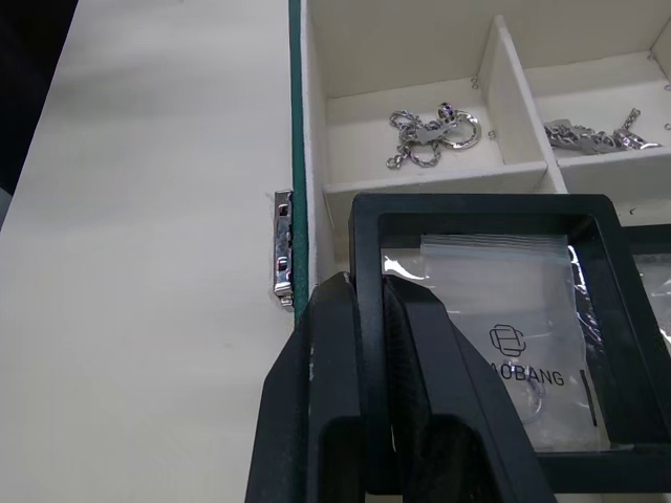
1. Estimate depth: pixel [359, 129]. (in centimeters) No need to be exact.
Around 20 centimeters.
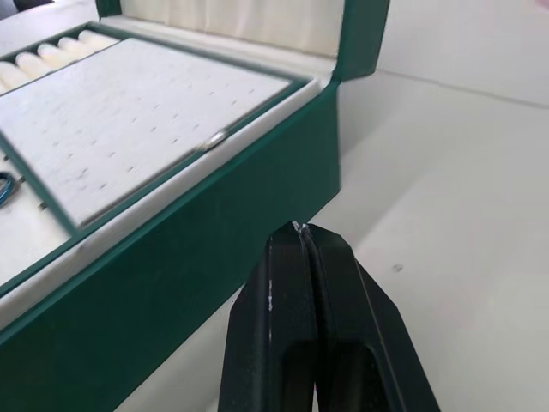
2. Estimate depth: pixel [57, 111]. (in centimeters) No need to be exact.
Around 16 centimeters.
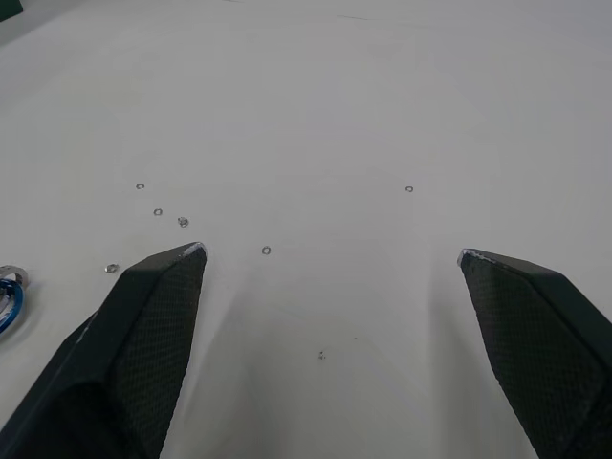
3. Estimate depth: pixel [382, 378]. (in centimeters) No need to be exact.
Around 10 centimeters.
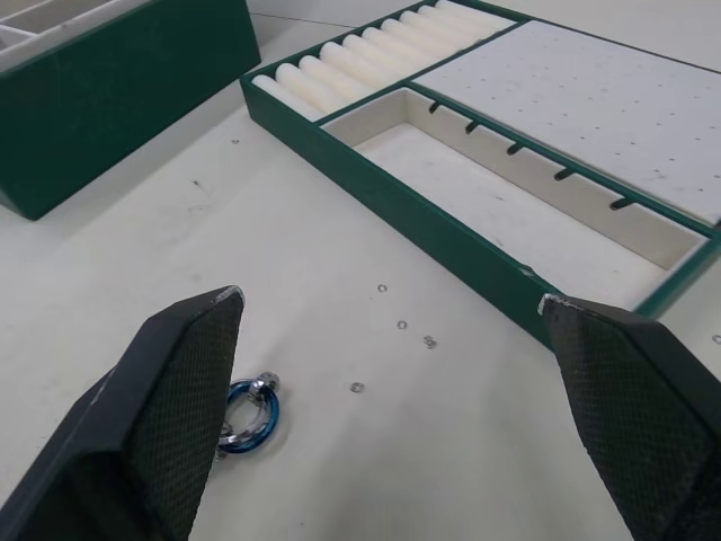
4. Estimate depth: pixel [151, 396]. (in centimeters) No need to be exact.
Around 6 centimeters.
